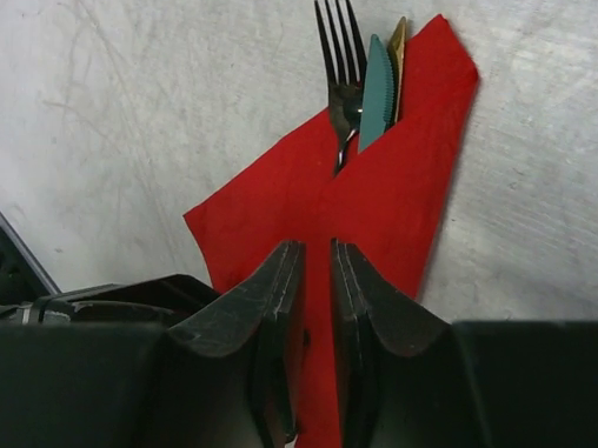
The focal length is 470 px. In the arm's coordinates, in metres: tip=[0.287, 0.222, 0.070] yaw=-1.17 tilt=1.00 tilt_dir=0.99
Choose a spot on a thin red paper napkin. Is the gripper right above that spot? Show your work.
Thin red paper napkin: pixel (381, 205)
Spot straight below the gripper: (408, 219)
Error right in the picture ≈ -0.013 m
Error up in the picture ≈ 0.005 m
Picture right, in the arm's axes = (cos(yaw), sin(yaw)) = (cos(-1.17), sin(-1.17)) = (0.390, -0.921)
Picture up, in the arm's axes = (-sin(yaw), cos(yaw)) = (0.921, 0.390)
Move = error right * picture right + error up * picture up = -0.013 * (0.390, -0.921) + 0.005 * (0.921, 0.390) = (0.000, 0.014) m
New position = tip + move = (0.287, 0.222) + (0.000, 0.014) = (0.287, 0.236) m
Distance to move = sqrt(0.000^2 + 0.014^2) = 0.014 m
Lined up (within 0.02 m)? 0.014 < 0.02, so yes
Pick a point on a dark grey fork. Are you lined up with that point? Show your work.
Dark grey fork: pixel (345, 64)
Spot straight below the gripper: (408, 219)
Error right in the picture ≈ -0.034 m
Error up in the picture ≈ 0.069 m
Picture right, in the arm's axes = (cos(yaw), sin(yaw)) = (cos(-1.17), sin(-1.17)) = (0.390, -0.921)
Picture up, in the arm's axes = (-sin(yaw), cos(yaw)) = (0.921, 0.390)
Move = error right * picture right + error up * picture up = -0.034 * (0.390, -0.921) + 0.069 * (0.921, 0.390) = (0.050, 0.058) m
New position = tip + move = (0.287, 0.222) + (0.050, 0.058) = (0.337, 0.280) m
Distance to move = sqrt(0.050^2 + 0.058^2) = 0.077 m
Lined up (within 0.02 m)? 0.077 >= 0.02, so no
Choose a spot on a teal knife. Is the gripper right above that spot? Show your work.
Teal knife: pixel (379, 93)
Spot straight below the gripper: (408, 219)
Error right in the picture ≈ -0.011 m
Error up in the picture ≈ 0.053 m
Picture right, in the arm's axes = (cos(yaw), sin(yaw)) = (cos(-1.17), sin(-1.17)) = (0.390, -0.921)
Picture up, in the arm's axes = (-sin(yaw), cos(yaw)) = (0.921, 0.390)
Move = error right * picture right + error up * picture up = -0.011 * (0.390, -0.921) + 0.053 * (0.921, 0.390) = (0.045, 0.031) m
New position = tip + move = (0.287, 0.222) + (0.045, 0.031) = (0.332, 0.253) m
Distance to move = sqrt(0.045^2 + 0.031^2) = 0.055 m
Lined up (within 0.02 m)? 0.055 >= 0.02, so no
